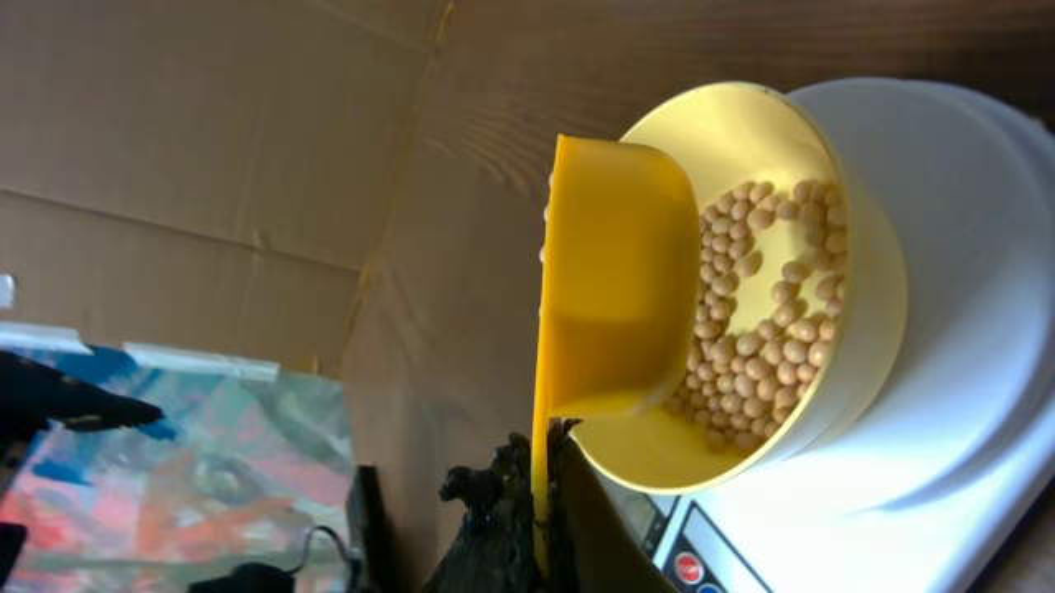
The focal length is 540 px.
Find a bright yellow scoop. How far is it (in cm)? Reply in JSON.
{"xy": [620, 270], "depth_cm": 9.7}
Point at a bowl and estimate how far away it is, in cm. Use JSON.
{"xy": [737, 137], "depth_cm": 16.6}
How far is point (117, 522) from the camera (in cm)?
94.3
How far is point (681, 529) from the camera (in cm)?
20.9
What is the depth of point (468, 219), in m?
0.554
